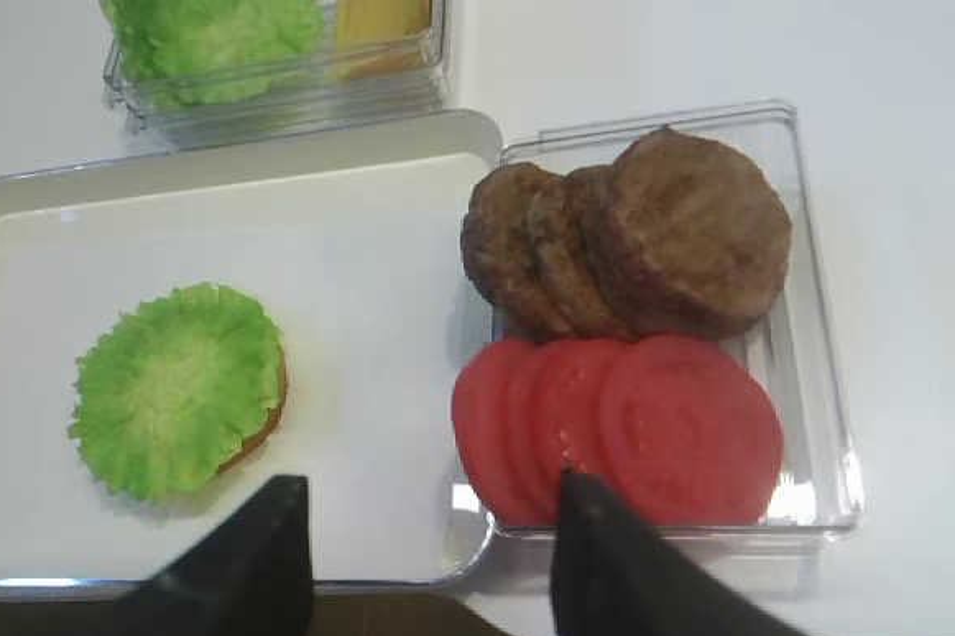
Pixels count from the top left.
Robot self-check: advance 0.1 m in gripper direction; still short of the red tomato slice @ (689,426)? Return a boolean. True
Q: lateral offset of the frilly green lettuce leaf @ (183,382) from the end effector's fingertips. 0.126 m left
Estimate how far from the lens the frilly green lettuce leaf @ (183,382) is. About 0.411 m
sideways move needed to align with the red tomato slice @ (689,426)? 0.105 m right
